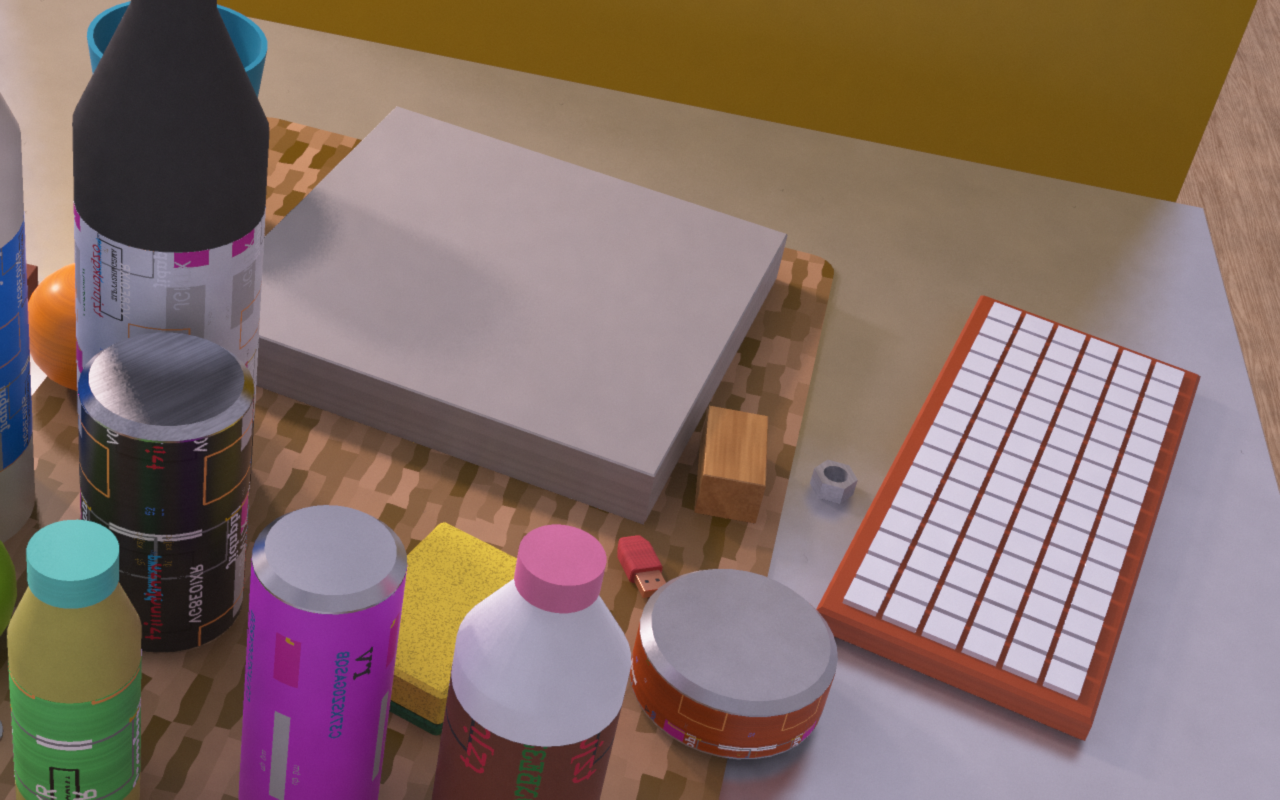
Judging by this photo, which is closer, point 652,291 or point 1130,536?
point 1130,536

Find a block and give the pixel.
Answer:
(732, 465)

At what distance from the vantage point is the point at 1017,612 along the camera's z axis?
863 millimetres

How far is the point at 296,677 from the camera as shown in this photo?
25.44 inches

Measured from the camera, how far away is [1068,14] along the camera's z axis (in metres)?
1.255

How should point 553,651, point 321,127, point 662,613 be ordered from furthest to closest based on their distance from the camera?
point 321,127, point 662,613, point 553,651

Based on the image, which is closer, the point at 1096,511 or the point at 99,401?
the point at 99,401

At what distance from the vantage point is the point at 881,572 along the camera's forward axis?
0.864m

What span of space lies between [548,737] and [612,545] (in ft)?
0.757

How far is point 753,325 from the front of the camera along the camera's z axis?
1.029 meters

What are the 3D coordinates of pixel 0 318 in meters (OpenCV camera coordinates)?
(-0.252, -0.032, 0.738)

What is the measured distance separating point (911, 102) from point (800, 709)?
0.646m

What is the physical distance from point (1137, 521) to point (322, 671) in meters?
0.459

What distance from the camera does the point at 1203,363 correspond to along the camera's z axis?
108.0 cm

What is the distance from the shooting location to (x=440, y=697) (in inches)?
29.44

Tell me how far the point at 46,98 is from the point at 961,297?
1.792 ft

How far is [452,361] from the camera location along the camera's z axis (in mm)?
907

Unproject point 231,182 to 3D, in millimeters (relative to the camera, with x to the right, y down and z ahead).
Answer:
(-159, -85, 730)

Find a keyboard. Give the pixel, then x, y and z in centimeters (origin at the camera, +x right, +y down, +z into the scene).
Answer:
(1017, 516), at (18.4, 5.7, 91.3)
